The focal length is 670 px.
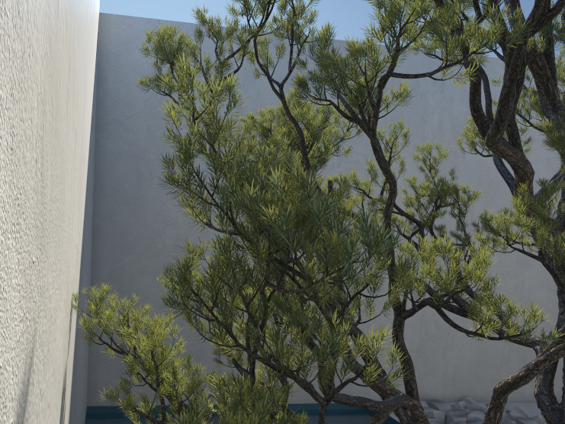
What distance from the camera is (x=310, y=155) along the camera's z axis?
2118 millimetres

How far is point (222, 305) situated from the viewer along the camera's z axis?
1.11 meters

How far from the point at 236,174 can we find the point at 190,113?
0.20 m

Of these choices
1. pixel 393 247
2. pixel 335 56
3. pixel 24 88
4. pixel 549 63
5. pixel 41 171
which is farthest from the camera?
pixel 549 63

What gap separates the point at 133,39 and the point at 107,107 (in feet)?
1.66

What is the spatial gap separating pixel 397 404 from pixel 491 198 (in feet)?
13.4

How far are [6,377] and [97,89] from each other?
426 cm

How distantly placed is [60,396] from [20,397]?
89 centimetres

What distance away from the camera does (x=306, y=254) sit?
903 mm

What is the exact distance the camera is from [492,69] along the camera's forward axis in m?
5.52

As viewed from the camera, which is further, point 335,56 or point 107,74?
point 107,74

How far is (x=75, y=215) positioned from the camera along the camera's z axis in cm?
223

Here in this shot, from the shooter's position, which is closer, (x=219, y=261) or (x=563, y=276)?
(x=219, y=261)

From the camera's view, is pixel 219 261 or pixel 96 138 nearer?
pixel 219 261

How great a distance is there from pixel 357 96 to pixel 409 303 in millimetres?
3931

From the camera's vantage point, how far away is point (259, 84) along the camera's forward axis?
5037 mm

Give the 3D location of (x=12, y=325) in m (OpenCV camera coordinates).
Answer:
(-0.31, 0.13, 0.77)

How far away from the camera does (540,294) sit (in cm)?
559

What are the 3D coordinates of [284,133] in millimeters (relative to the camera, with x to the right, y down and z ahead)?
(4, -272, 2376)

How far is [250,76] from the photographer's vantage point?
16.5 ft

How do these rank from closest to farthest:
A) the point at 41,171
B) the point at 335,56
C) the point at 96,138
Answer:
the point at 41,171
the point at 335,56
the point at 96,138

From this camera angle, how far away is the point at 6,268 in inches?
28.0

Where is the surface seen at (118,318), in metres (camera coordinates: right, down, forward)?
(-0.51, 0.33, 2.06)
